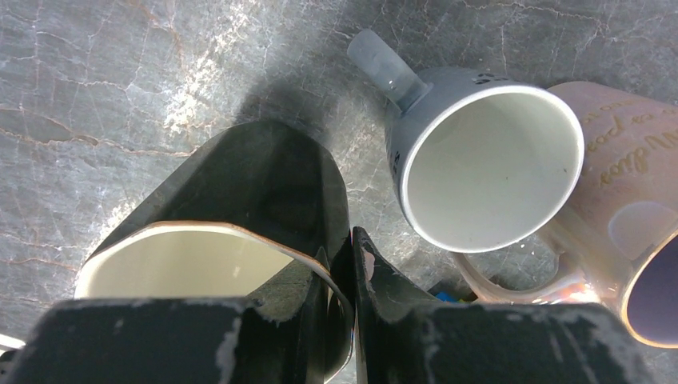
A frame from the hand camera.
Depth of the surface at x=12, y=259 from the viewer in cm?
22.8 centimetres

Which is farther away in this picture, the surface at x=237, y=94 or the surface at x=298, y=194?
The surface at x=237, y=94

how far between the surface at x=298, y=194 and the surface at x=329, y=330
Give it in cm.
4.3 centimetres

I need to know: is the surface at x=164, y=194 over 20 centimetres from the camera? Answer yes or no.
No

